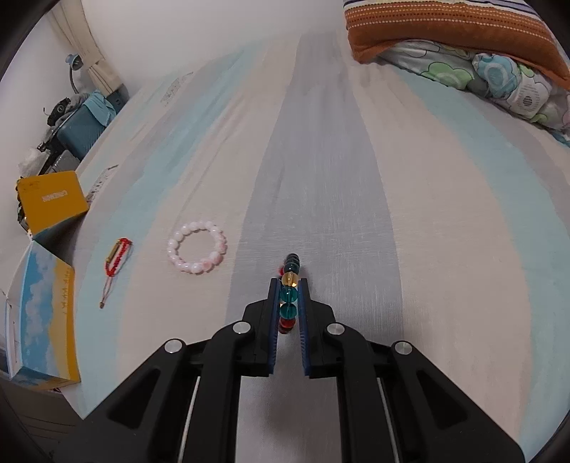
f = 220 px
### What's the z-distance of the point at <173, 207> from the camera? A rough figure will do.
The point at <173, 207> is at a depth of 28 cm.

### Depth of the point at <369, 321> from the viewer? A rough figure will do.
From the viewpoint of this photo, the point at <369, 321> is 15 cm away.

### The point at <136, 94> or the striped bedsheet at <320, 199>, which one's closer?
The striped bedsheet at <320, 199> and the point at <136, 94> differ in depth, and the closer of them is the striped bedsheet at <320, 199>.

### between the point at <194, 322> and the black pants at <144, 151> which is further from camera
I can't see the black pants here.

